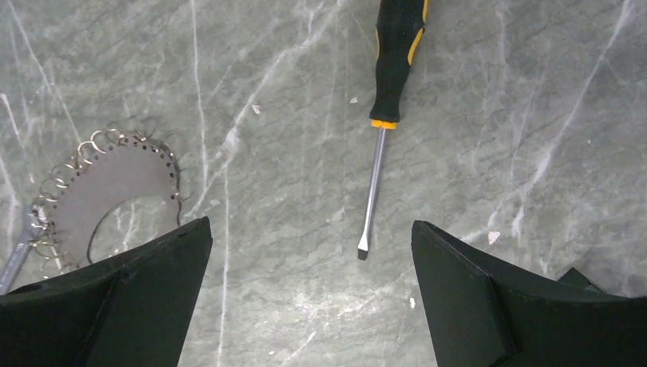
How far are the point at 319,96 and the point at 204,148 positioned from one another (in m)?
0.106

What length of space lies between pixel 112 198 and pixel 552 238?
358 millimetres

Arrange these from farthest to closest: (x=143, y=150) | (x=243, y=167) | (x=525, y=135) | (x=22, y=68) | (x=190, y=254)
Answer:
1. (x=22, y=68)
2. (x=143, y=150)
3. (x=243, y=167)
4. (x=525, y=135)
5. (x=190, y=254)

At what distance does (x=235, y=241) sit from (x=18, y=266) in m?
0.264

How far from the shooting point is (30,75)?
1.076 ft

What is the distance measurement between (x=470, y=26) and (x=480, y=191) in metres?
0.107

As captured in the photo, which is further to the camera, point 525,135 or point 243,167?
point 243,167

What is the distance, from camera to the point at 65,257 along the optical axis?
13.65 inches

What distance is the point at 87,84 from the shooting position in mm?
311

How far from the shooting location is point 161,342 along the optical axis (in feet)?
0.341

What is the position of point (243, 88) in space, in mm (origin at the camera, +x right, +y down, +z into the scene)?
(-62, -74, 270)

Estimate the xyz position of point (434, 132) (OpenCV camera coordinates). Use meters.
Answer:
(0.075, -0.035, 0.236)

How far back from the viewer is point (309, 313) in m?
0.280

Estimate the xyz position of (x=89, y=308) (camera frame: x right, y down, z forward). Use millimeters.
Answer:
(-49, 26, 72)

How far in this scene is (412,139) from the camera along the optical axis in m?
0.240

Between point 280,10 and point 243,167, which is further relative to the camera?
point 243,167

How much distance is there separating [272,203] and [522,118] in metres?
0.186

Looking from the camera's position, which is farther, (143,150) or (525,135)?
(143,150)

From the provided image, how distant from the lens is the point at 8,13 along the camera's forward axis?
12.82 inches

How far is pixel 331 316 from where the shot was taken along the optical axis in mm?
275

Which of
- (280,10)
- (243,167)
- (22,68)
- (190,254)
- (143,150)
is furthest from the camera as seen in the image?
(22,68)

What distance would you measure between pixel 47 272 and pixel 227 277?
213mm

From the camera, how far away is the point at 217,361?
0.311 m
